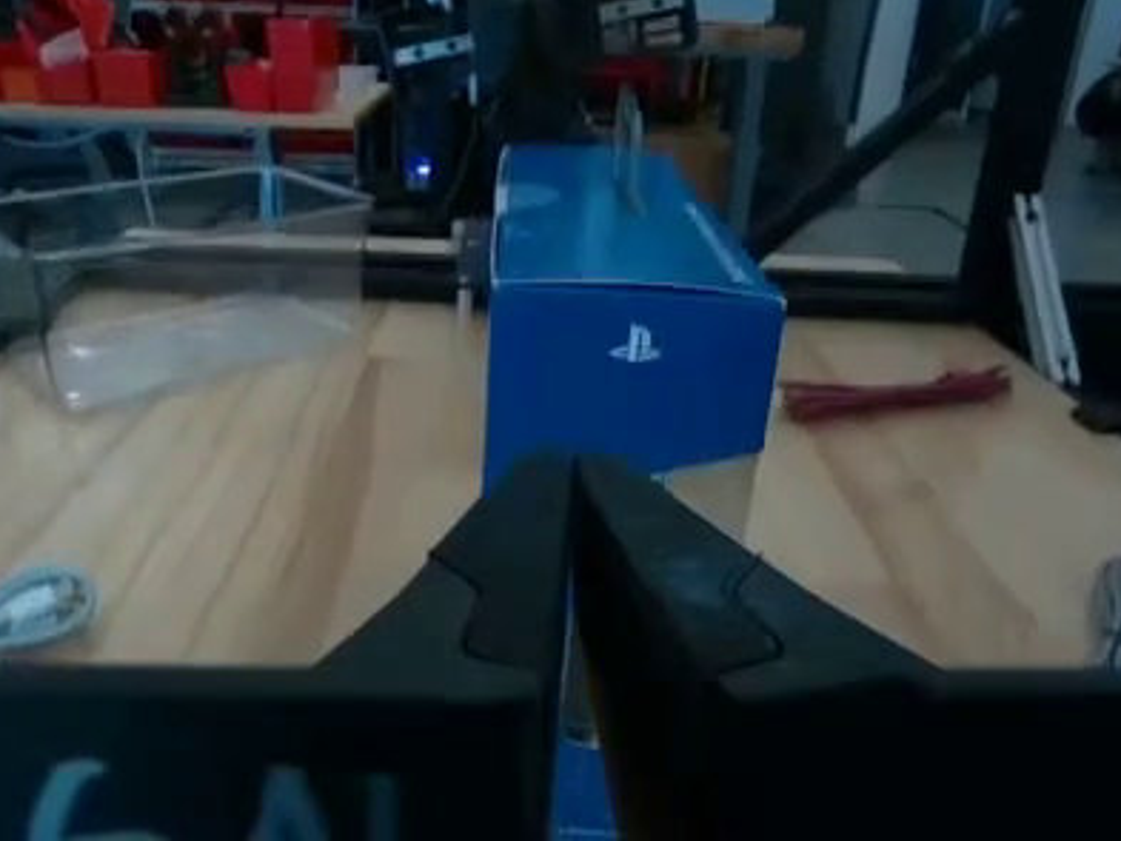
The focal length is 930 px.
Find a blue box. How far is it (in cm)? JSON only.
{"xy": [634, 297], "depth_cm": 20.1}
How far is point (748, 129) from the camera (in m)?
2.33
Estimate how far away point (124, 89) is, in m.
2.17
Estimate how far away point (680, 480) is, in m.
0.22
